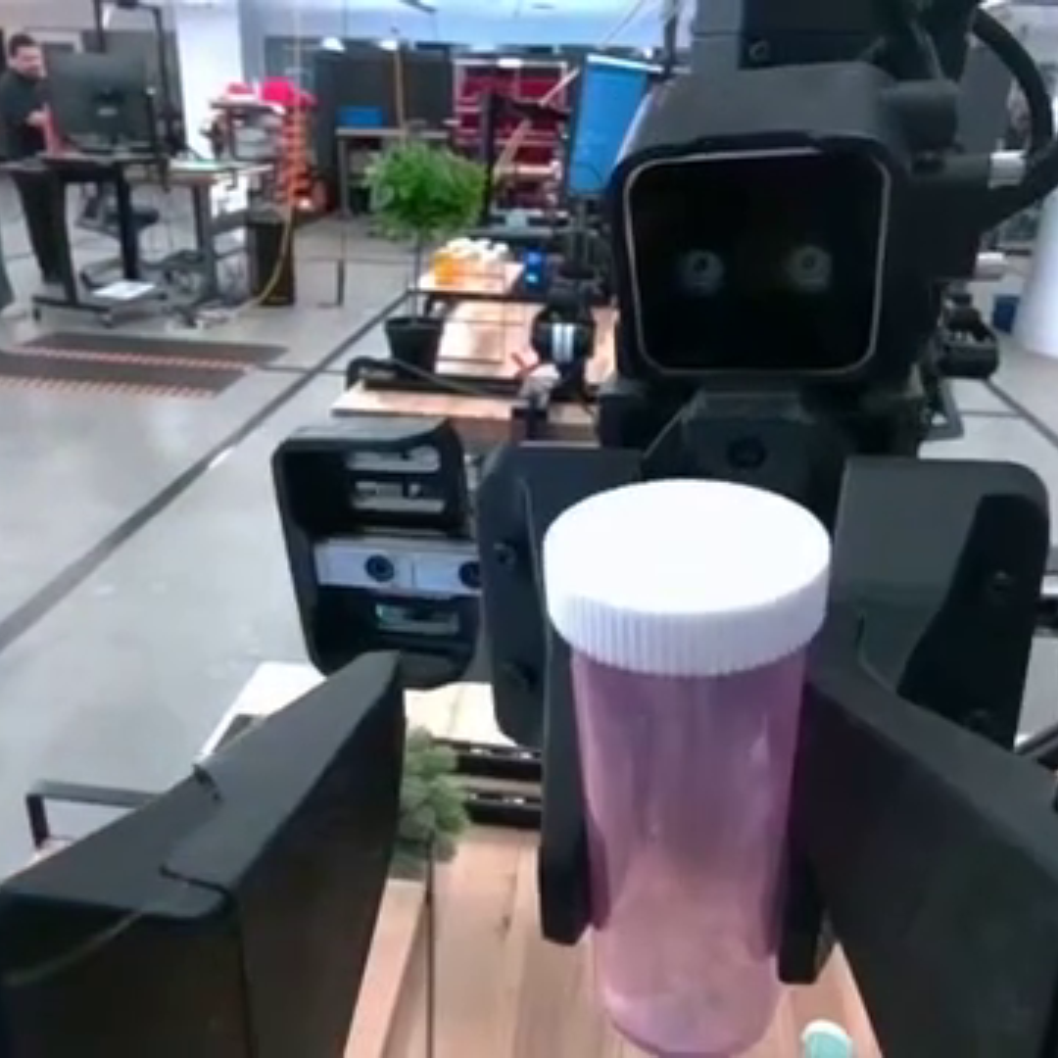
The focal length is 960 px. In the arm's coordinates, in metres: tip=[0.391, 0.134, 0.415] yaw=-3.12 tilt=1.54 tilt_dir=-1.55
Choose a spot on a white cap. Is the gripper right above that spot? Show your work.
White cap: pixel (677, 615)
Spot straight below the gripper: (606, 785)
Offset right in the picture ≈ 0.004 m
Offset up in the picture ≈ -0.013 m (measured parallel to the ground, though from here the point appears above the landing spot)
Picture right, in the arm's axes = (cos(yaw), sin(yaw)) = (cos(-3.12), sin(-3.12)) = (-1.000, -0.022)
Picture up, in the arm's axes = (-sin(yaw), cos(yaw)) = (0.022, -1.000)
Move = offset right × picture right + offset up × picture up = 0.004 × (-1.000, -0.022) + (-0.013) × (0.022, -1.000) = (-0.004, 0.013) m
New position = tip + move = (0.391, 0.134) + (-0.004, 0.013) = (0.387, 0.147) m
Length of the move = √((-0.004)² + 0.013²) = 0.014 m
Lined up (within 0.02 m)? 0.014 < 0.02, so yes
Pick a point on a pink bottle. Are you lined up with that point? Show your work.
Pink bottle: pixel (671, 730)
Spot straight below the gripper: (606, 785)
Offset right in the picture ≈ 0.005 m
Offset up in the picture ≈ -0.012 m (measured parallel to the ground, though from here the point appears above the landing spot)
Picture right, in the arm's axes = (cos(yaw), sin(yaw)) = (cos(-3.12), sin(-3.12)) = (-1.000, -0.022)
Picture up, in the arm's axes = (-sin(yaw), cos(yaw)) = (0.022, -1.000)
Move = offset right × picture right + offset up × picture up = 0.005 × (-1.000, -0.022) + (-0.012) × (0.022, -1.000) = (-0.005, 0.012) m
New position = tip + move = (0.391, 0.134) + (-0.005, 0.012) = (0.386, 0.146) m
Length of the move = √((-0.005)² + 0.012²) = 0.013 m
Lined up (within 0.02 m)? 0.013 < 0.02, so yes
